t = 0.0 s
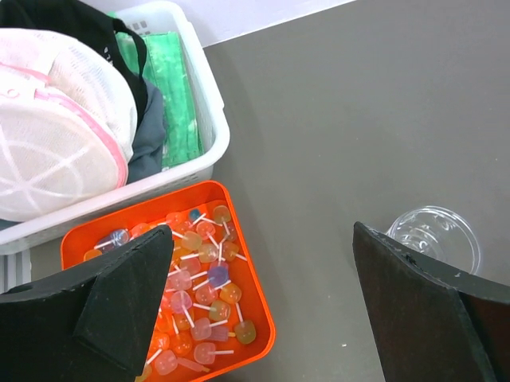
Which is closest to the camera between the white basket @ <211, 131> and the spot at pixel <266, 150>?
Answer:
white basket @ <211, 131>
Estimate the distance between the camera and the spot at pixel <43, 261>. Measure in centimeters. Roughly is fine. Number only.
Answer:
38
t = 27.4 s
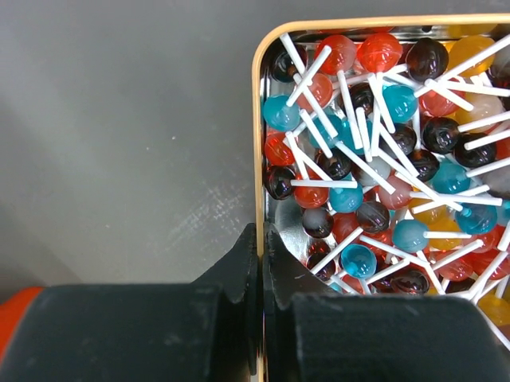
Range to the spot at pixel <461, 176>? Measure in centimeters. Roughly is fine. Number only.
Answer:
12
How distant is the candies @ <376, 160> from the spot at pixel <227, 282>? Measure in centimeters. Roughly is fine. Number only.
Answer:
7
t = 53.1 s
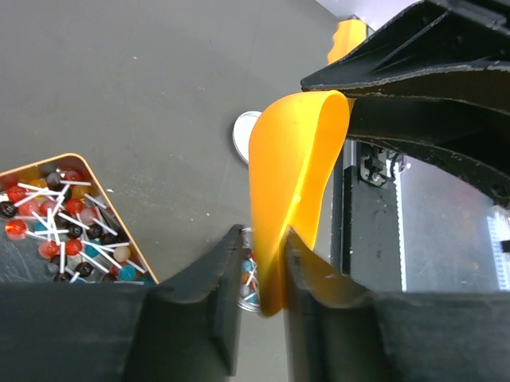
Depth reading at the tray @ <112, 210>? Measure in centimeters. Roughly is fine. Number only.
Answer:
29
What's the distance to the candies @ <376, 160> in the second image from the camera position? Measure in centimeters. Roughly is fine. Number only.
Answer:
12
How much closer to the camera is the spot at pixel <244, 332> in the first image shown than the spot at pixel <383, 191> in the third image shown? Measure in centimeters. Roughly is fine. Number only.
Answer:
23
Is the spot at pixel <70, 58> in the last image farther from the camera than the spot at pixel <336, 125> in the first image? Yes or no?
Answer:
no
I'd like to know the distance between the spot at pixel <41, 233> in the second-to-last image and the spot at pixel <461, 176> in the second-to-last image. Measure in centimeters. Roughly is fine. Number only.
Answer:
22
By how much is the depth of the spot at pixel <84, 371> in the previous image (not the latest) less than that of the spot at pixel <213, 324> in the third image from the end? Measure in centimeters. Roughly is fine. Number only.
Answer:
30
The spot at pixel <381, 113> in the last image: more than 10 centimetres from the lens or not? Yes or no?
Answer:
yes
